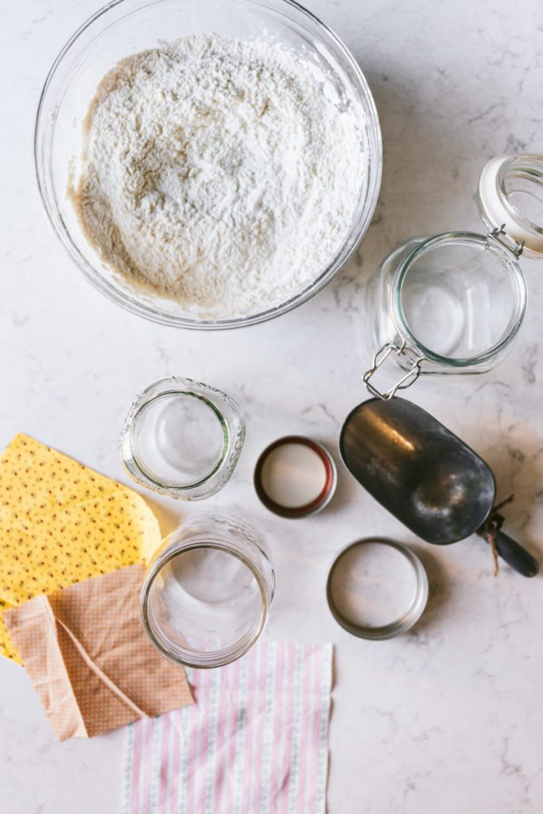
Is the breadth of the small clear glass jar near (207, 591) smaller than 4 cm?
nope
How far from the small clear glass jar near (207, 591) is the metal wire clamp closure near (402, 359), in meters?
0.238 m
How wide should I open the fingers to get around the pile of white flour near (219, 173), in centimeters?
20.9 cm
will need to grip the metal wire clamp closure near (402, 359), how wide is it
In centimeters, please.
3.5 cm
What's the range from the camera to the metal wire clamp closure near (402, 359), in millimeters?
632 mm
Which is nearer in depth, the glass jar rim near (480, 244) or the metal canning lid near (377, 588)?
the glass jar rim
